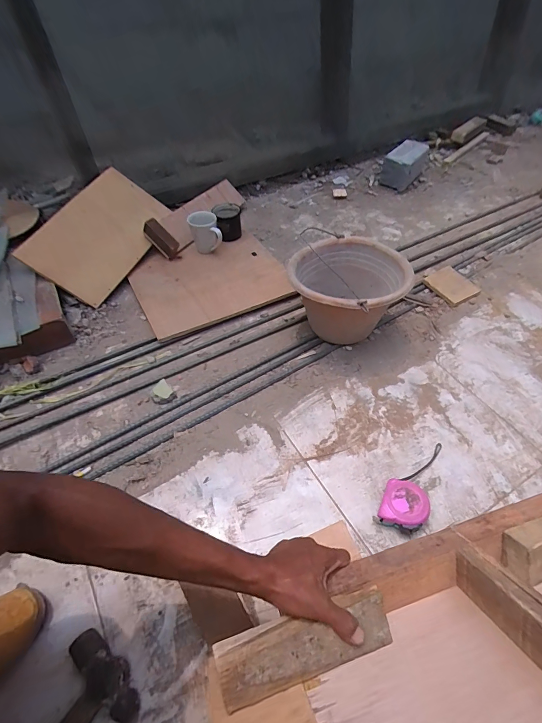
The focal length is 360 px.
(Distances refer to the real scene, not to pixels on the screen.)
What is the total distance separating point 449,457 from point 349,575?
378 mm

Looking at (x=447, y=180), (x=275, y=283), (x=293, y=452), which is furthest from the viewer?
(x=447, y=180)

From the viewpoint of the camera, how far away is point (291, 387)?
805 mm

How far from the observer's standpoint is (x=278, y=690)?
1.158 ft

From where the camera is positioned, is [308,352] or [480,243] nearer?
[308,352]

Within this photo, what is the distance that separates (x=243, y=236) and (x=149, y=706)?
1.12 m

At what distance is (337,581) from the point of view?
41.0 centimetres

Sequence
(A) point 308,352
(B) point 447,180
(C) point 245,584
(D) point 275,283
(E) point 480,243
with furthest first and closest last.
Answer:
(B) point 447,180 > (E) point 480,243 > (D) point 275,283 > (A) point 308,352 > (C) point 245,584

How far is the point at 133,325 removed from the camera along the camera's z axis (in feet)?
3.14

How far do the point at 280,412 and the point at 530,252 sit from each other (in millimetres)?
974

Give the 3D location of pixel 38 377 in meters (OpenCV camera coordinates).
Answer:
(-0.529, 0.039, 0.833)

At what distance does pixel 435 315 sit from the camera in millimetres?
950

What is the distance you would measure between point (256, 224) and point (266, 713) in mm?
1248

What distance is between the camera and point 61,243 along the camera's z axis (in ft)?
3.51

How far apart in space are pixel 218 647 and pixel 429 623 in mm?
237

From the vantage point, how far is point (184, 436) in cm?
72.5

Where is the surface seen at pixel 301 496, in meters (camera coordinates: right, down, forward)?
(0.055, 0.242, 0.643)

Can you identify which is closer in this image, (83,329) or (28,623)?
(28,623)

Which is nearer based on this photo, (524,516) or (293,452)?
(524,516)

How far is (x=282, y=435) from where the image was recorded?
28.82 inches

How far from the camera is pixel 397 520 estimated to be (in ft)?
1.90

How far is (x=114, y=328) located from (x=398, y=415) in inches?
28.63

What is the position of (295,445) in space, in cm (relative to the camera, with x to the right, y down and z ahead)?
(4.8, 16.9, 71.6)
